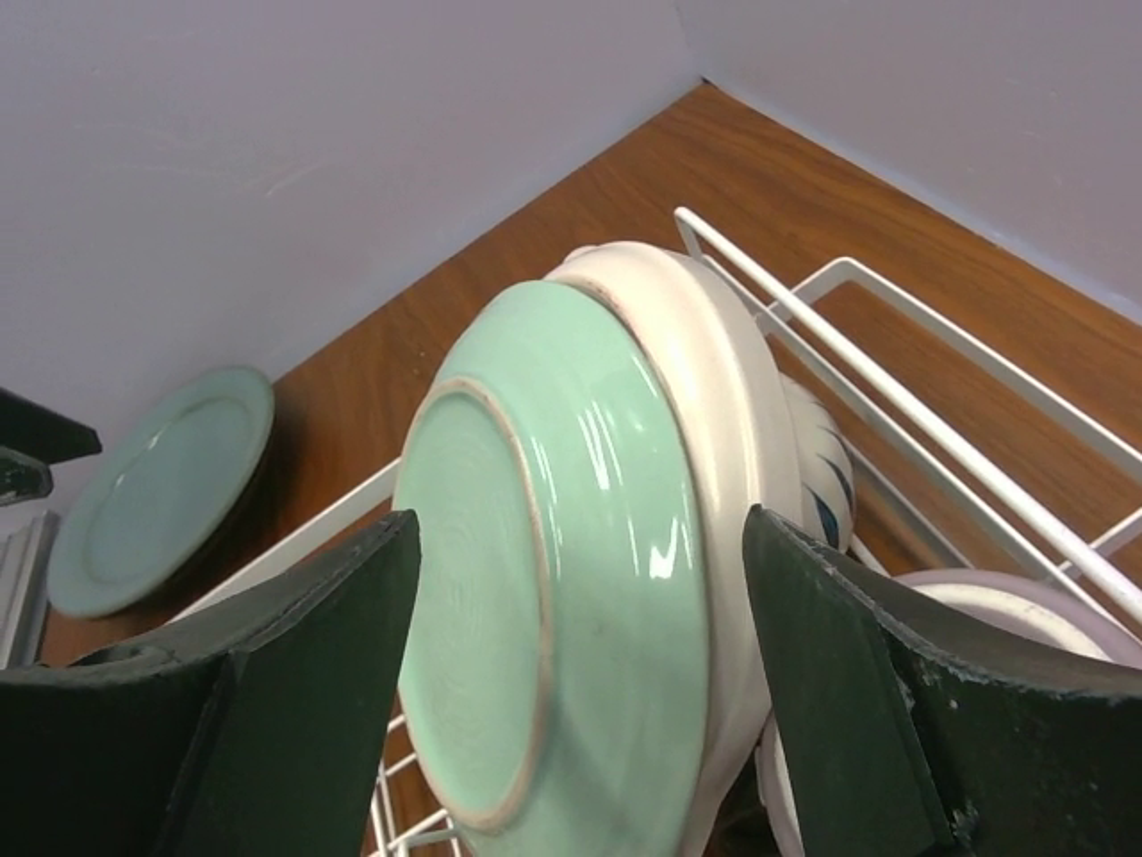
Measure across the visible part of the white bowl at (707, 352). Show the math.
Physical size ≈ 13.2 cm
Opposite edges: (644, 245), (758, 735)
Apparent size = sqrt((758 - 644)^2 + (735 - 245)^2) = 503 px
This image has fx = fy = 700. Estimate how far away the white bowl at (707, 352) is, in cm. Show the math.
Distance = focal length * physical size / apparent size = 700 * 13.2 / 503 = 18.4 cm
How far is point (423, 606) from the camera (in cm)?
24.1
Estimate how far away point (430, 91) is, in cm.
55.7
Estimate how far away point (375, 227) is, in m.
0.608
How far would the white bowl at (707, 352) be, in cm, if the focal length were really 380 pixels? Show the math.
Distance = focal length * physical size / apparent size = 380 * 13.2 / 503 = 10.0 cm
